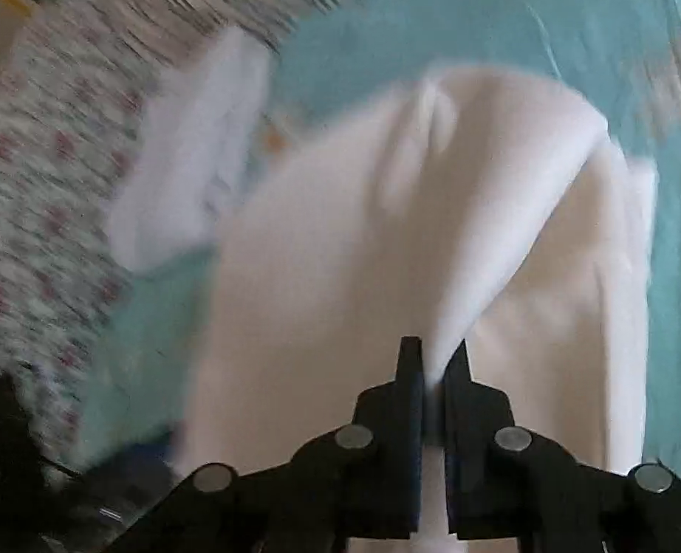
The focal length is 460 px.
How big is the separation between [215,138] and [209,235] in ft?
0.42

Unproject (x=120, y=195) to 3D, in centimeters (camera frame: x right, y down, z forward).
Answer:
(-38.0, -12.6, 70.7)

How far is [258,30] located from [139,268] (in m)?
0.39

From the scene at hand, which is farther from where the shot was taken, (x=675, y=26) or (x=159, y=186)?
(x=159, y=186)

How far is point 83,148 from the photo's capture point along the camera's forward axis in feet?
2.11

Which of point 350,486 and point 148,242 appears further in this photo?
point 148,242

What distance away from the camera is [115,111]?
69.0 centimetres

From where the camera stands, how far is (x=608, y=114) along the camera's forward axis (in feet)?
0.63

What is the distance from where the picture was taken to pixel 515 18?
0.830 feet

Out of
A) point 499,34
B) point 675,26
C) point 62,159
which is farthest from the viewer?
point 62,159

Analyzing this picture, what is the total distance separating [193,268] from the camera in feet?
1.84

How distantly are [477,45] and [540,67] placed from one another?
63 millimetres

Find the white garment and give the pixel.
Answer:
(433,204)

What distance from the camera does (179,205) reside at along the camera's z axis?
1.767ft

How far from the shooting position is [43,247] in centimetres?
58.9

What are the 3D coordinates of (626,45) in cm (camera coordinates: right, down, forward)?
(15.0, -12.4, 18.8)

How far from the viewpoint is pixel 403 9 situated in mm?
363

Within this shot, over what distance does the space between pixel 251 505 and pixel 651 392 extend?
5.45 inches
